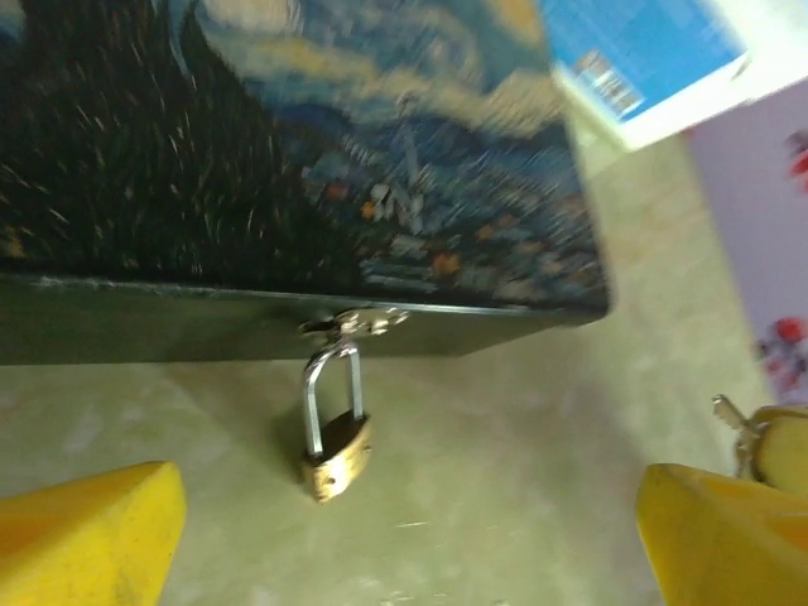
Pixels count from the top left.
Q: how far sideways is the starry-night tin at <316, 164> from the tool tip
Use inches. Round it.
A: left by 1
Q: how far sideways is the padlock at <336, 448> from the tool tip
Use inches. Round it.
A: left by 1
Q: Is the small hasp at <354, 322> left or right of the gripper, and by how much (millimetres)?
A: left by 16
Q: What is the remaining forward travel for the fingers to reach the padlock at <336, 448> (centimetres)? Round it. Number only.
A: 6
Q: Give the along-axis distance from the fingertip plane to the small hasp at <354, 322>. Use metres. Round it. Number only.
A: 0.05
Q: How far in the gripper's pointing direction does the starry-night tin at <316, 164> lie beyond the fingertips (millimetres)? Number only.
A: 65
